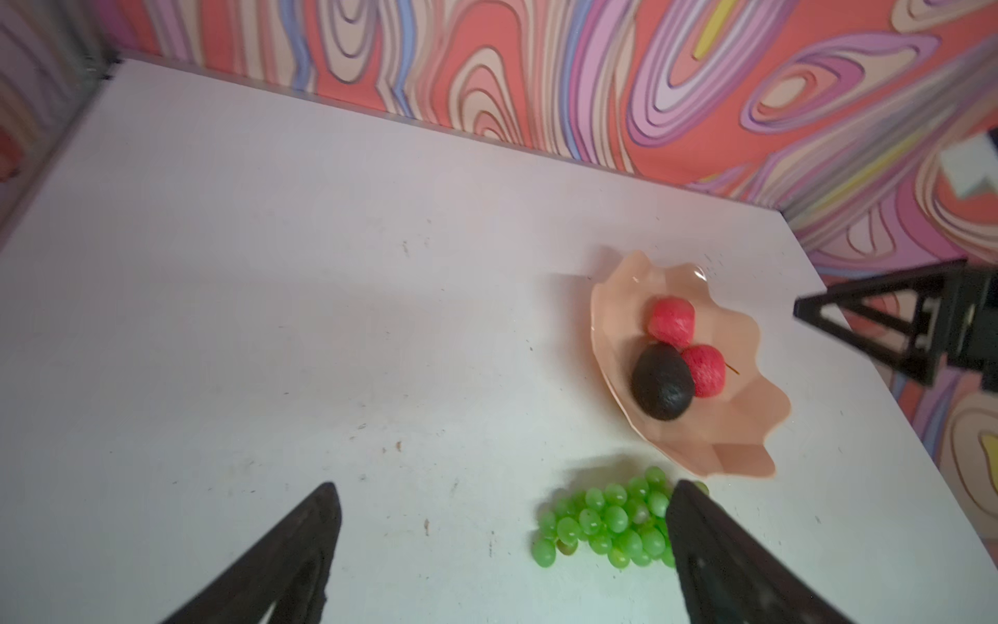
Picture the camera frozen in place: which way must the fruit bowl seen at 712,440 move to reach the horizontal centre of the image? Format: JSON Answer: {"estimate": "left"}
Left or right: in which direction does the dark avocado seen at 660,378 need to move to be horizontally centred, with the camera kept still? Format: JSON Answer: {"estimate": "left"}
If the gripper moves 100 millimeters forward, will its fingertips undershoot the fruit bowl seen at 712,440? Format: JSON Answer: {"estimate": true}
